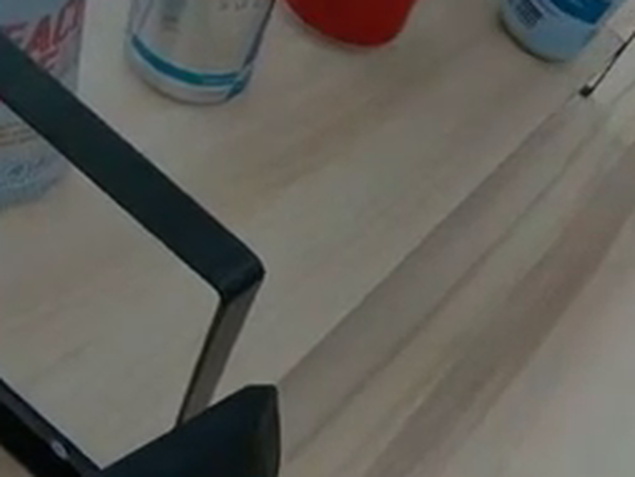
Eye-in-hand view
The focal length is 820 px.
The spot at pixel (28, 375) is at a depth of twenty-seven centimetres.
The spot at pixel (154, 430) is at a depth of twenty-seven centimetres.
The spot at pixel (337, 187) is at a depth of thirty-five centimetres.
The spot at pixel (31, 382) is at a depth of twenty-seven centimetres.
